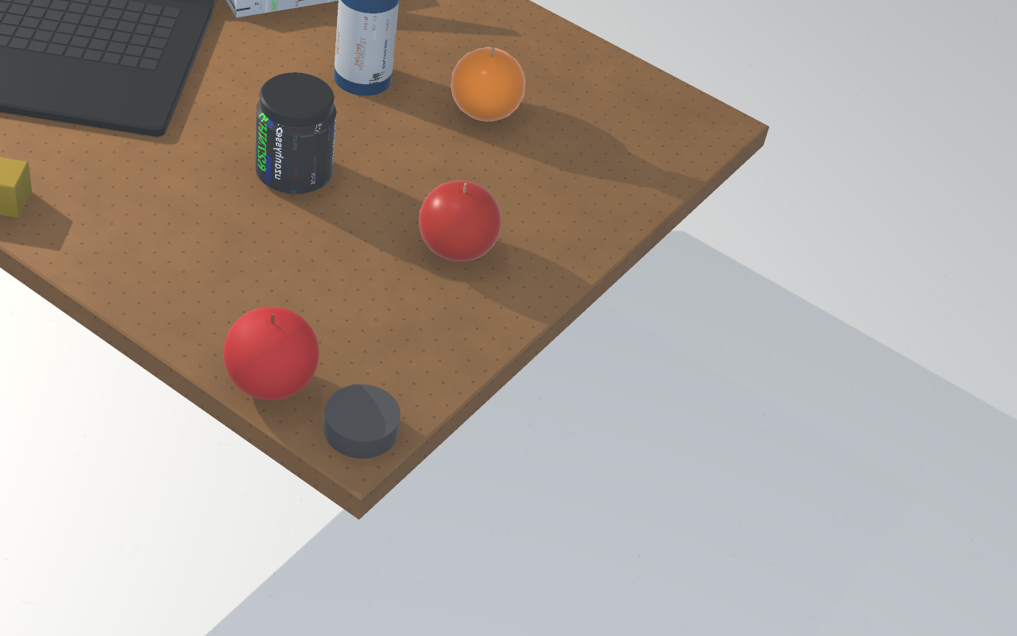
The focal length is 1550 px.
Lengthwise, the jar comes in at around 0.1 m.
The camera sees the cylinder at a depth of 1.3 m.
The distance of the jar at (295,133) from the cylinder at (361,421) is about 0.3 m.
